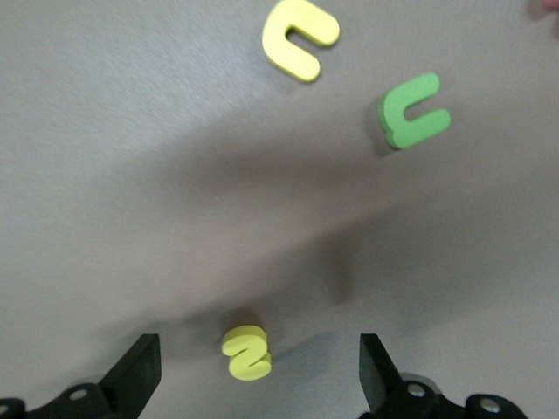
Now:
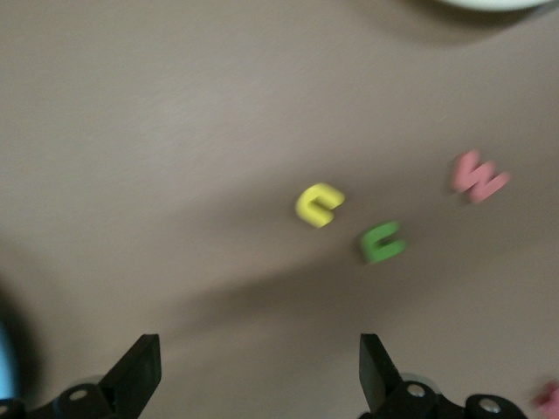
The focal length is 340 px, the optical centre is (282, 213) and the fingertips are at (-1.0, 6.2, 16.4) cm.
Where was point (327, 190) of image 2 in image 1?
[308, 9]
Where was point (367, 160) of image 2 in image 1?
out of view
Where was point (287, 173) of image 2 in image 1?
out of view
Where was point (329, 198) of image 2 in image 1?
[314, 24]
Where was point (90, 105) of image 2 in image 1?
out of view
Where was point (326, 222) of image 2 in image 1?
[317, 70]
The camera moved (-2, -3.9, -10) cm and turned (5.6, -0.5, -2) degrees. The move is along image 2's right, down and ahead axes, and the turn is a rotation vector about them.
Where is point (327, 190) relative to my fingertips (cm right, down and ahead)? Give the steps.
Match in image 1: (308, 9)
Lens distortion: small
Without the rotation = (308, 9) rotated by (-5.6, 0.5, 2) degrees = (316, 53)
Disparity in y = 53 − 190 = -137 px
Pixels from centre = 53 − 213 = -160 px
Depth = (focal length × move down − pixels from centre × move ahead) ÷ disparity = (340 × (-3.9) − (-160) × (-10)) ÷ (-137) = (-1326 − 1600) ÷ (-137) = -2926 ÷ (-137) = 21.4 cm
Right of the camera = (x − centre x) × depth ÷ focal length = (327 − 282) × 21.4 ÷ 340 = 2.8 cm
Down from the camera = (y − centre y) × depth ÷ focal length = (190 − 213) × 21.4 ÷ 340 = -1.4 cm
From the fingertips = (right, down, depth) − fingertips = (2.8, -1.4, 21.4) − (-1.0, 6.2, 16.4) = (3.8, -7.6, 5.0) cm
Between the fingers? no
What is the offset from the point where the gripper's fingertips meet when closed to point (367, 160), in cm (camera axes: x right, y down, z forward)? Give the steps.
Match in image 1: out of view, so can't triangulate
Estimated depth ≈ 22.7 cm
Right of the camera = (x − centre x) × depth ÷ focal length = (367 − 282) × 22.7 ÷ 340 = 5.7 cm
Down from the camera = (y − centre y) × depth ÷ focal length = (160 − 213) × 22.7 ÷ 340 = -3.5 cm
From the fingertips = (right, down, depth) − fingertips = (5.7, -3.5, 22.7) − (-1.0, 6.2, 16.4) = (6.7, -9.7, 6.3) cm
Between the fingers? no
